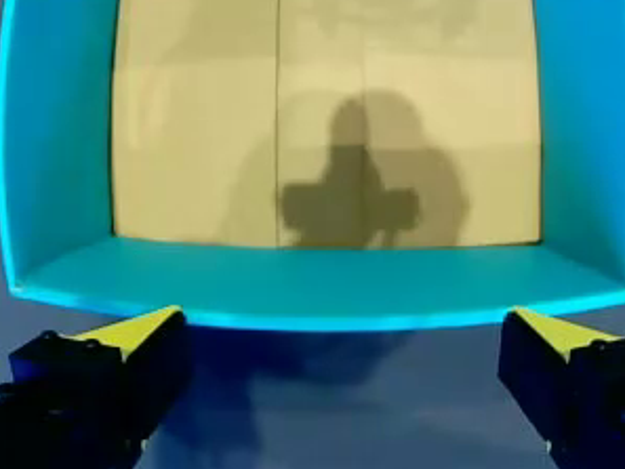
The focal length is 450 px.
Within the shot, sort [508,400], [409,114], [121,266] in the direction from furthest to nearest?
[508,400]
[409,114]
[121,266]

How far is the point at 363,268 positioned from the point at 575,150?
6.63 inches

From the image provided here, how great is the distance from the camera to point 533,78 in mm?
308

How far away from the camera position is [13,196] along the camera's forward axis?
227mm

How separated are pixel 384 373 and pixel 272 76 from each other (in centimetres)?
26.2

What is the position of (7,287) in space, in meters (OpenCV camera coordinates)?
(-0.318, 0.071, 0.387)

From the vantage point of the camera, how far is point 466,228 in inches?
13.21

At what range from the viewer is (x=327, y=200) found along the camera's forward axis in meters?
0.340

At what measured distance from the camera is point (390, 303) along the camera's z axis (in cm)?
22.9

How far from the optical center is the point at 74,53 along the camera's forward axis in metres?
0.277

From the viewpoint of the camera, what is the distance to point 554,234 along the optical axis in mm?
307

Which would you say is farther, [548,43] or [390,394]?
[390,394]

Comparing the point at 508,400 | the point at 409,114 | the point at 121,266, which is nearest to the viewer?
the point at 121,266

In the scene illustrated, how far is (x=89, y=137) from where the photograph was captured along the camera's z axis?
1.032ft

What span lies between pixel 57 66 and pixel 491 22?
33.0cm

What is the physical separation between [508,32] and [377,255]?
0.205 meters

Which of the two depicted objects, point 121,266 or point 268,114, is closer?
point 121,266

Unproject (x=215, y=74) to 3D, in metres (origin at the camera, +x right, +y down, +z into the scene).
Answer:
(-0.078, -0.123, 0.328)

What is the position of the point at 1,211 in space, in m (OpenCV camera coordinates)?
(-0.188, -0.004, 0.221)

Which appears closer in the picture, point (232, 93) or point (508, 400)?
point (232, 93)

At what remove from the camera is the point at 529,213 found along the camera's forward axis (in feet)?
1.081

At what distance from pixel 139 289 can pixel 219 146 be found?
0.142 m

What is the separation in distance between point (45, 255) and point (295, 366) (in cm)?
21.9
